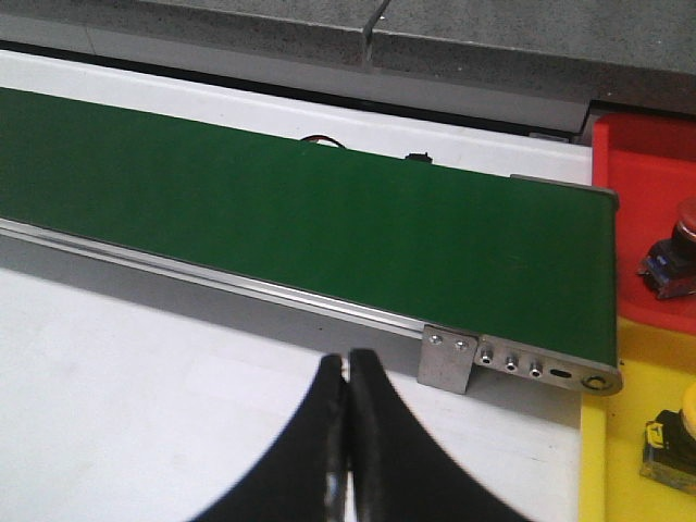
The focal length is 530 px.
The sideways correction needed to align the end effector with the yellow domed button seen at (690, 396) is seven inches to the right.
Looking down the gripper's axis, the fingertips are behind the yellow domed button seen at (690, 396) by six inches.
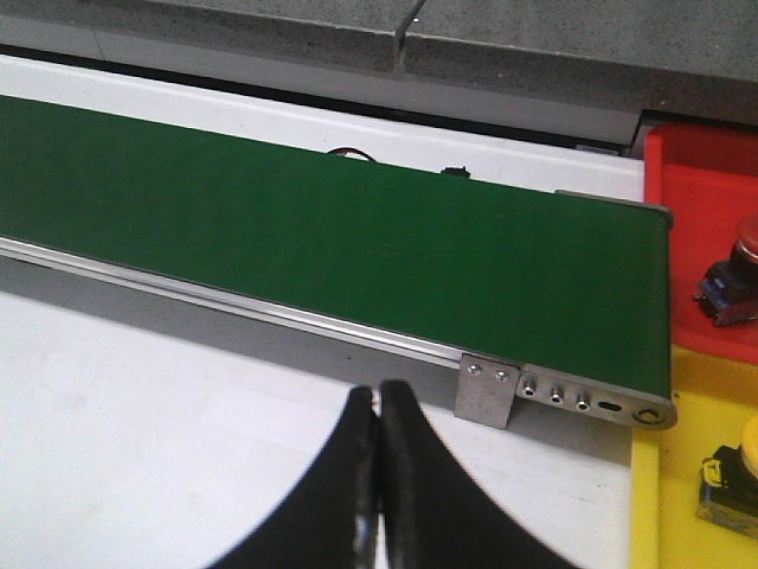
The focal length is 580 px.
The sideways correction needed to align the end effector with the yellow tray seen at (714, 388) is eight inches to the right.
Looking down the gripper's axis, the fingertips are behind the yellow tray seen at (714, 388) by nine inches.
